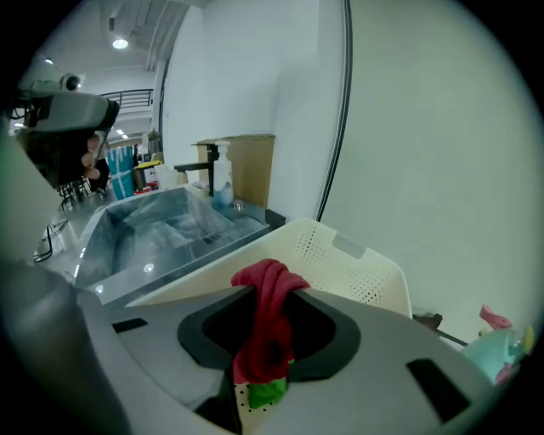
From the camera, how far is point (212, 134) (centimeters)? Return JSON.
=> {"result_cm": 52.9}
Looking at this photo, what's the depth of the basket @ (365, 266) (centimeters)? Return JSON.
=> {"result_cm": 23.5}
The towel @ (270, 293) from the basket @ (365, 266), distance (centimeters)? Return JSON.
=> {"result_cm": 25.1}
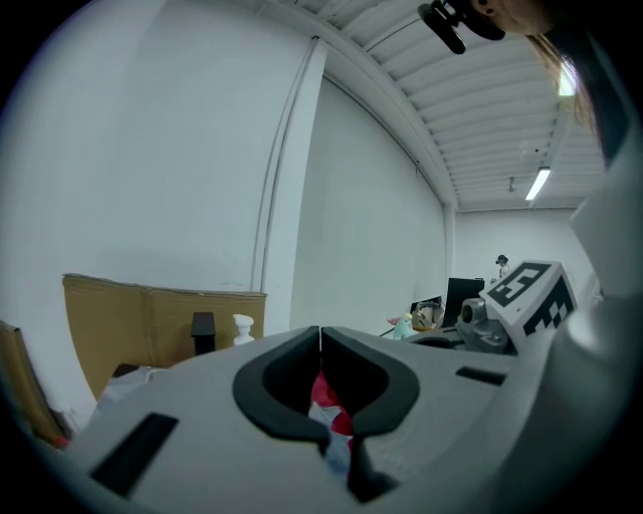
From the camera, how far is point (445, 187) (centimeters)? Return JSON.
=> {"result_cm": 237.9}
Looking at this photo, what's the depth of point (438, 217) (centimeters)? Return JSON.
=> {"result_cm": 256.5}
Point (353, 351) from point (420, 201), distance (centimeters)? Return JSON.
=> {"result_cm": 238.1}
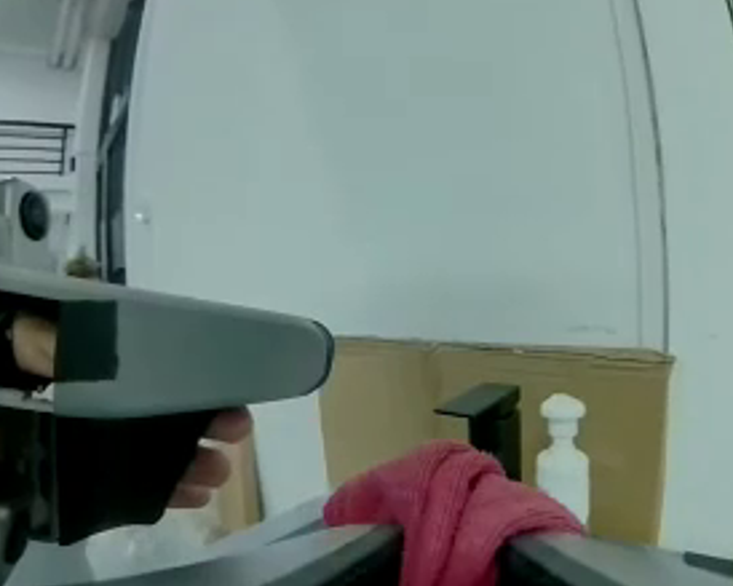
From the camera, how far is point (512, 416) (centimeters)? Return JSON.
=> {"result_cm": 36.9}
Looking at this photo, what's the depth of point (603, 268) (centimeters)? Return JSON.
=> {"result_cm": 39.7}
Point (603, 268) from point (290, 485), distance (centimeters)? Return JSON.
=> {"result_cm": 83.1}
